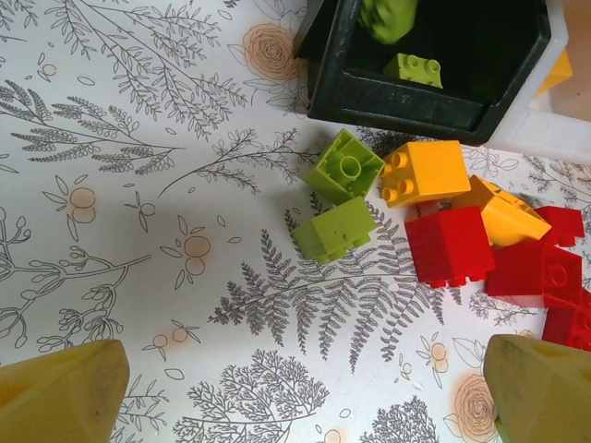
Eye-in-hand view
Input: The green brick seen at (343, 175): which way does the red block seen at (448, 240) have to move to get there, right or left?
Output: Left
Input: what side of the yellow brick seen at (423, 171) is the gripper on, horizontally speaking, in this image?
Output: Left
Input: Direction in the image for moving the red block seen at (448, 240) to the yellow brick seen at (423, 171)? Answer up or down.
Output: Up
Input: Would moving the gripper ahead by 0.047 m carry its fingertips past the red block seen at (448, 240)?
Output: Nope
